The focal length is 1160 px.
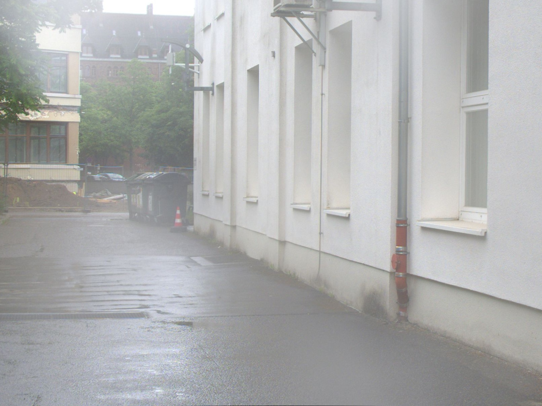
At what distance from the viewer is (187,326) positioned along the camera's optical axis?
39.2 feet

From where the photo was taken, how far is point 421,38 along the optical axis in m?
11.7

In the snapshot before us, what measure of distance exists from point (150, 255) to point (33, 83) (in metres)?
16.6

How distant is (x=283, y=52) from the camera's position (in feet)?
57.5

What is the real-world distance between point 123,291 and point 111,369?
6399 millimetres

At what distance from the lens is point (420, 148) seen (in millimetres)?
11778

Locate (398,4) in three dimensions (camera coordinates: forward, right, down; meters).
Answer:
(11.94, 1.31, -2.03)

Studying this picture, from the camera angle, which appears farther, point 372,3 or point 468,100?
point 372,3

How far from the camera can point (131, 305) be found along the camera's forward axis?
13993 millimetres

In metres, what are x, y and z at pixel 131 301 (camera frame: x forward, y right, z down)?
(14.26, -1.71, 1.21)

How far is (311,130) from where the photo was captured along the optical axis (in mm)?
16662

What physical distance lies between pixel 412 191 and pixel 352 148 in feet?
9.79

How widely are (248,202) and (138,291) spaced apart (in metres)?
6.01

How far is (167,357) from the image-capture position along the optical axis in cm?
998

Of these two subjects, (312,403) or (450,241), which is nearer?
(312,403)

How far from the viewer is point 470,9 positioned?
11452mm

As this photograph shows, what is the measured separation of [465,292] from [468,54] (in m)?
2.48

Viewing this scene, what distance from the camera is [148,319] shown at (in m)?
12.4

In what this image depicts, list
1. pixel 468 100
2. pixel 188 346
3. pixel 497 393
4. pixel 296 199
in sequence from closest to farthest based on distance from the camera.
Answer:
1. pixel 497 393
2. pixel 188 346
3. pixel 468 100
4. pixel 296 199

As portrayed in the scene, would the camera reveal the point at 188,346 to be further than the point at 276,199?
No

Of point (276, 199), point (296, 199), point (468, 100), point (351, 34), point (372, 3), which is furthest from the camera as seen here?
point (276, 199)

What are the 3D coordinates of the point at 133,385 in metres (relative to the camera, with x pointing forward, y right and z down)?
(8.57, -1.01, 1.34)

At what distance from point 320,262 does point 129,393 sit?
761 cm
